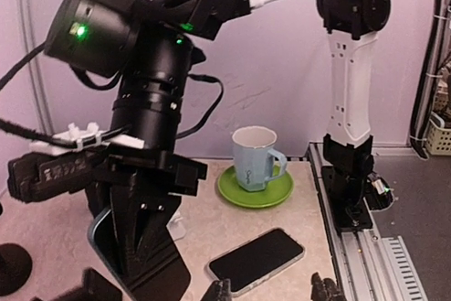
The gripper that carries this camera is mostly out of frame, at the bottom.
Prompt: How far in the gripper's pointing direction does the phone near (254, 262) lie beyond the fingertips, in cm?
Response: The phone near (254, 262) is 27.4 centimetres ahead.

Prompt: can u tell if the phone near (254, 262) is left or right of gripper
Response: That's left.

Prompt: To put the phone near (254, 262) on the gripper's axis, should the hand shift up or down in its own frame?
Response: Go down.

